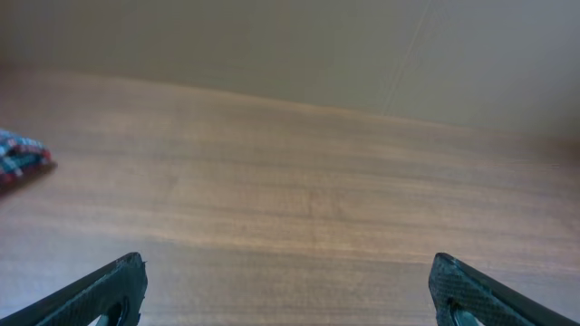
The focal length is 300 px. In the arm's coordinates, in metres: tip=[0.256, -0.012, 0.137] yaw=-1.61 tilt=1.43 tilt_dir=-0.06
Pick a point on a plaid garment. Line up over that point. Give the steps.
Plaid garment: at (24, 154)
Spot straight below the gripper: below the picture
Offset right in the picture ≈ -0.264 m
Offset up in the picture ≈ 0.199 m
Picture right, in the arm's axes = (cos(yaw), sin(yaw)) = (cos(-1.61), sin(-1.61)) = (-0.039, -0.999)
Picture up, in the arm's axes = (-sin(yaw), cos(yaw)) = (0.999, -0.039)
Move = offset right · picture right + offset up · picture up = -0.264 · (-0.039, -0.999) + 0.199 · (0.999, -0.039) = (0.209, 0.256) m
Goal = tip + move = (0.256, -0.012) + (0.209, 0.256) = (0.465, 0.244) m
Distance to move = √(0.209² + 0.256²) = 0.330 m
Lined up to begin with (within 0.02 m)? 0.330 ≥ 0.02, so no
